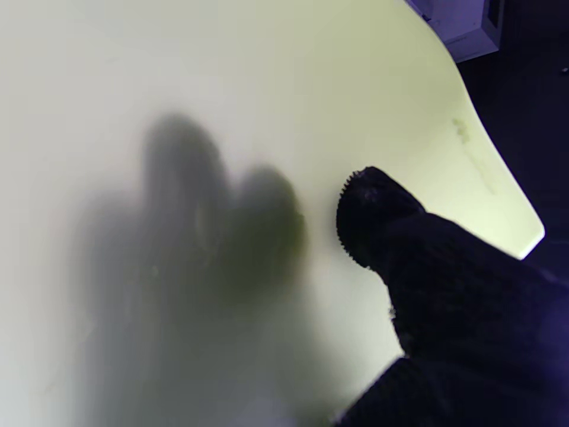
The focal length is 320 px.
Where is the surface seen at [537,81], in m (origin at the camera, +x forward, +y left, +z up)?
(1.936, -1.532, 0.796)

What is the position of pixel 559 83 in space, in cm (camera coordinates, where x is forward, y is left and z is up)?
(185.1, -159.5, 75.3)

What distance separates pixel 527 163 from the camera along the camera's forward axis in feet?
6.258

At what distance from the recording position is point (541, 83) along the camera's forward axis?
1.920 metres

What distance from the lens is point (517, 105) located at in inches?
78.50

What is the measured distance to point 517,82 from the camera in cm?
201.5

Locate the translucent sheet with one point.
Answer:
(93, 88)

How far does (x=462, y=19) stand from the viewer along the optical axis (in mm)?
1991

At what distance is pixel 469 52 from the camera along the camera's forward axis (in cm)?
213.6

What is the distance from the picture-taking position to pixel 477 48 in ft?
6.853

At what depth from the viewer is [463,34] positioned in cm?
198.9
